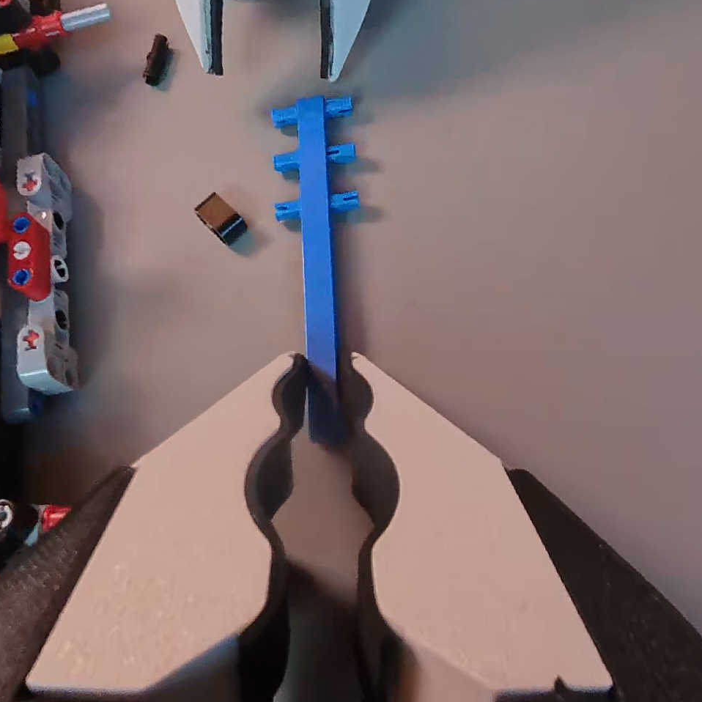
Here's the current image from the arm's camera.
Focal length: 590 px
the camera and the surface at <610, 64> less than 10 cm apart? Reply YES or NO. NO
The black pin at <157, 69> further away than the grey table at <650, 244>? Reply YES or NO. YES
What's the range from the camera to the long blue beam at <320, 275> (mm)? approximately 161 mm
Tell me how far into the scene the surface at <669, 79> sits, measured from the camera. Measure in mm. approximately 178 mm
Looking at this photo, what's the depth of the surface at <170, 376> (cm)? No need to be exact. approximately 16 cm
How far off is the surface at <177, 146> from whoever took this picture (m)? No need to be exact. approximately 0.19 m
